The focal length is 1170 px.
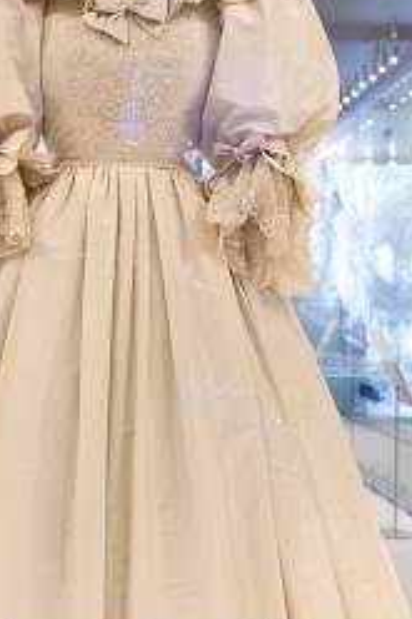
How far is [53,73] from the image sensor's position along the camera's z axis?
1.76 m

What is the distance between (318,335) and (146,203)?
2339 mm

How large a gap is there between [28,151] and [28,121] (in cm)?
5

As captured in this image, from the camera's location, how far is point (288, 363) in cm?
169

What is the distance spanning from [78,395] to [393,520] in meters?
2.94

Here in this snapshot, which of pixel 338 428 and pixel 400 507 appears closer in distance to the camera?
pixel 338 428

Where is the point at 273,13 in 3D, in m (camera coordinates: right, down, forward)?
(0.10, -0.43, 1.77)

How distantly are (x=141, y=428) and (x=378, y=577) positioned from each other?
0.41 m

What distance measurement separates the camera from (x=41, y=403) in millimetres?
1554

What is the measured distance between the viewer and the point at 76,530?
150 cm

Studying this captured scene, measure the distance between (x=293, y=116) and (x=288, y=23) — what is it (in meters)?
0.14

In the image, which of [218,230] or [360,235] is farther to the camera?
[360,235]

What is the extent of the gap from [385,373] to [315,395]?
2.70 meters

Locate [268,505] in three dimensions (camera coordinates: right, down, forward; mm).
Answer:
(84, 263, 1558)

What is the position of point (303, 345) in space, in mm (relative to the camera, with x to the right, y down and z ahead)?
(144, 55, 1751)

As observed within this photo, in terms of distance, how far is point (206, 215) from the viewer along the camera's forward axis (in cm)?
173

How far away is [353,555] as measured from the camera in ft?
5.37

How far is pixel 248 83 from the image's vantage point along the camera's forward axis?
174cm

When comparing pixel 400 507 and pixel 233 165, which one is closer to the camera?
pixel 233 165

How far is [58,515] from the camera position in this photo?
1519 mm

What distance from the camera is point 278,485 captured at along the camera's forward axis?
160cm
